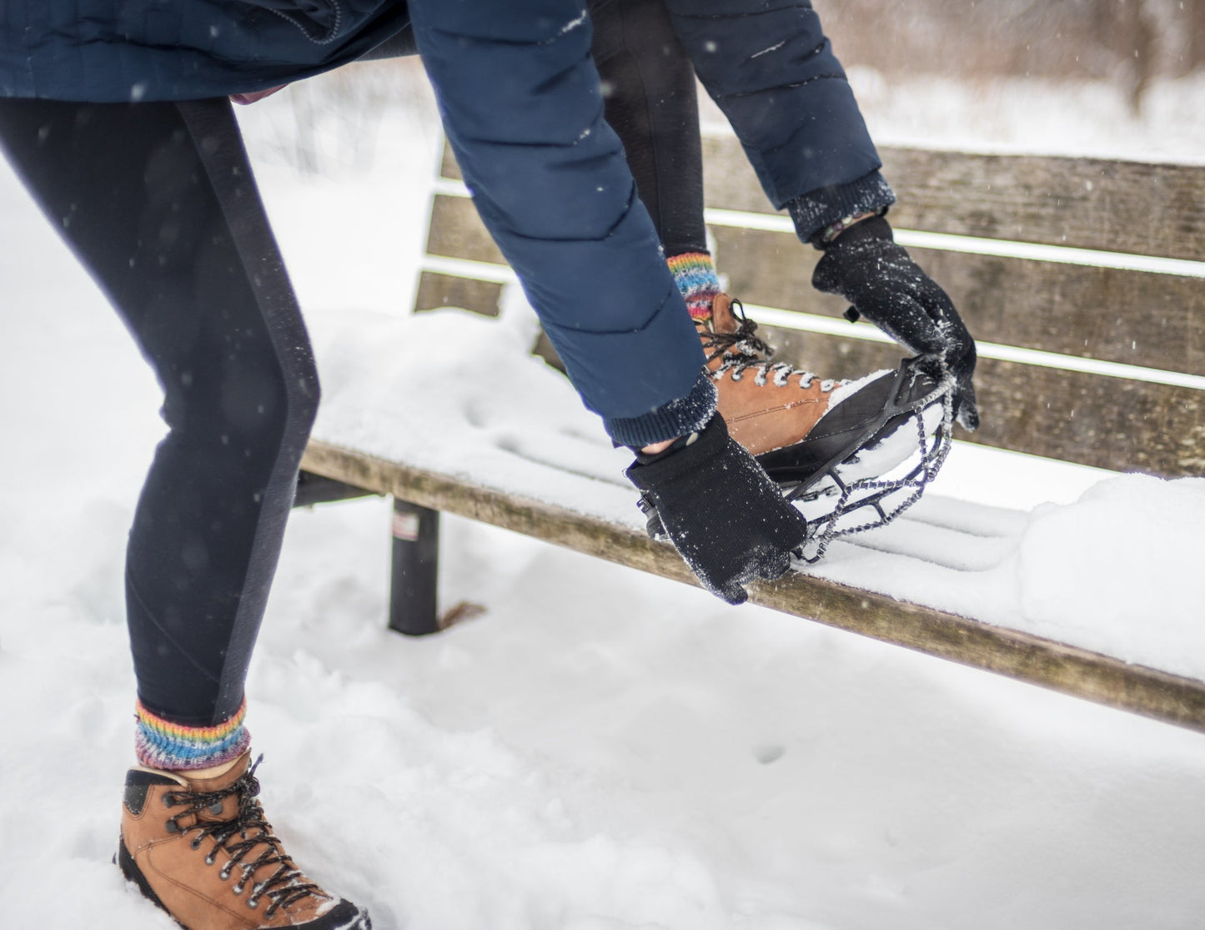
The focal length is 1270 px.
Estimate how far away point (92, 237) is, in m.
0.864
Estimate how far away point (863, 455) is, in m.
0.964
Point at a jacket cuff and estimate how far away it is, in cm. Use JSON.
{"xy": [666, 418], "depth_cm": 84.9}
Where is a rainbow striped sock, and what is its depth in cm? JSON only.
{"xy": [188, 741], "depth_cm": 93.0}
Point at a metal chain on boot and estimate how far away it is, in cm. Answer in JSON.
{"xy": [888, 485], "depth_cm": 96.6}
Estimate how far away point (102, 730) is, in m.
1.138
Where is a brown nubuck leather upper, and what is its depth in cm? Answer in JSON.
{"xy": [758, 384], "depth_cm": 102.7}
